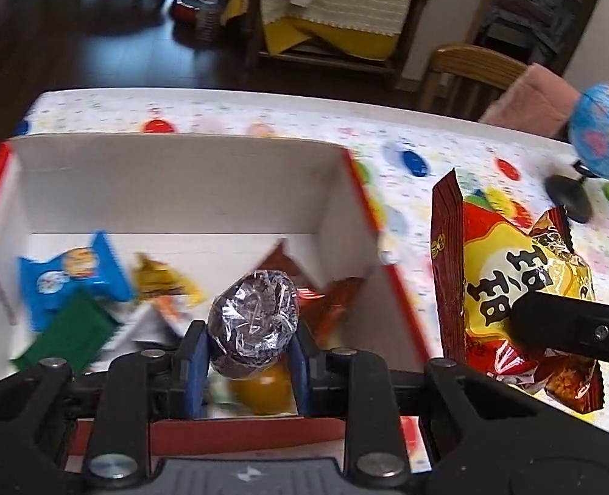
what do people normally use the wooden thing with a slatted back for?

it's a chair, so it's for sitting on.

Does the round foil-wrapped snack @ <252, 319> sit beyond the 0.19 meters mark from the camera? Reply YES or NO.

NO.

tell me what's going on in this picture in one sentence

a gripper holds a round, shiny wrapped item over an open white box with several wrapped snacks in it, while a red and yellow snack packet is seen on the right above a table with a colorful spotted cover.

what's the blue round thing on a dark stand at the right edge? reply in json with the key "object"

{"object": "globe"}

